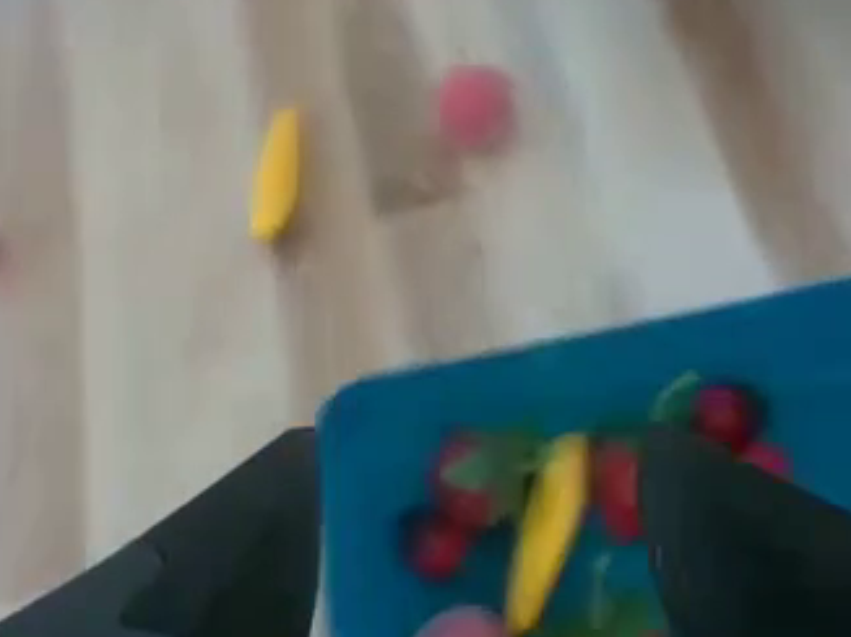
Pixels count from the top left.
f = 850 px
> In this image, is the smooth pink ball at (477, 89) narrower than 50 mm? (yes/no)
Yes
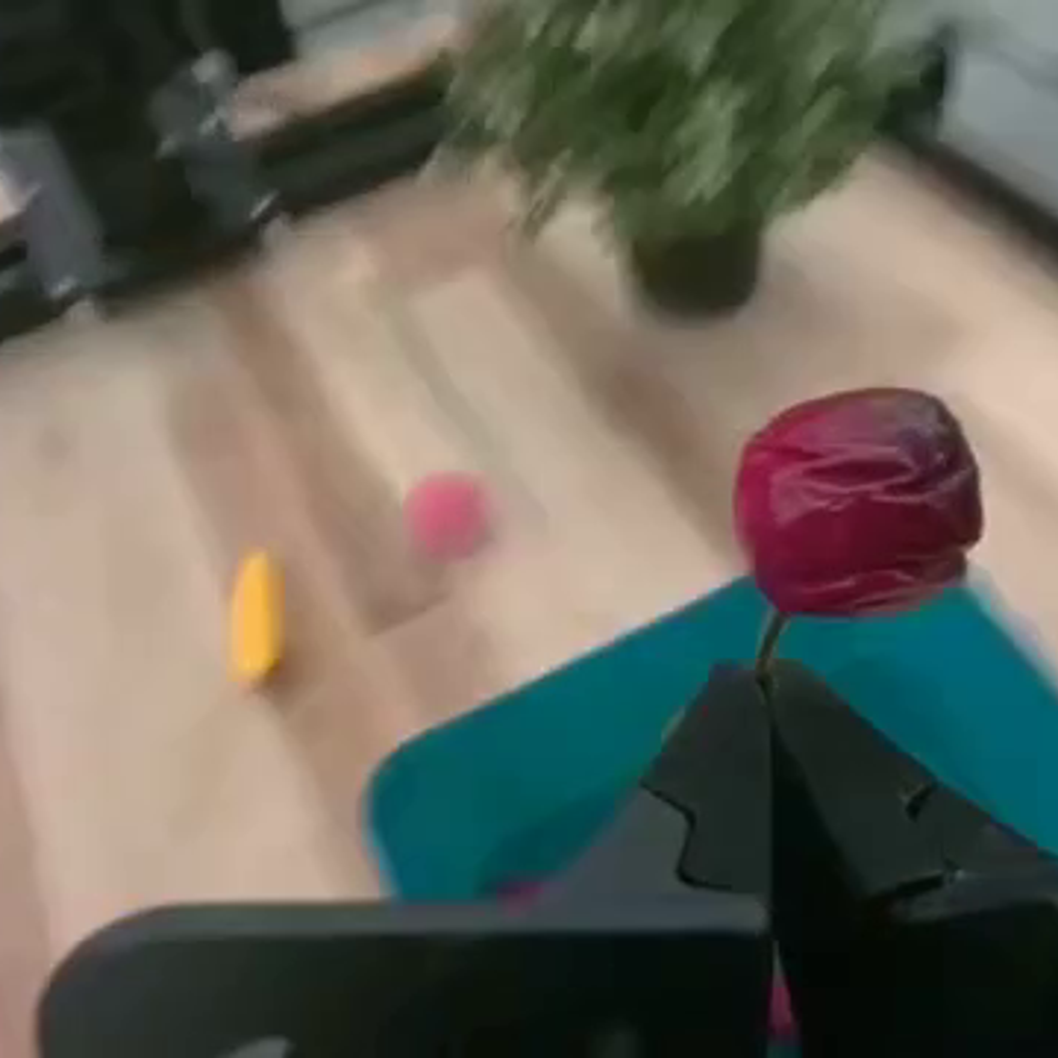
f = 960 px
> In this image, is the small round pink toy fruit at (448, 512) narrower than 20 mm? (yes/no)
No
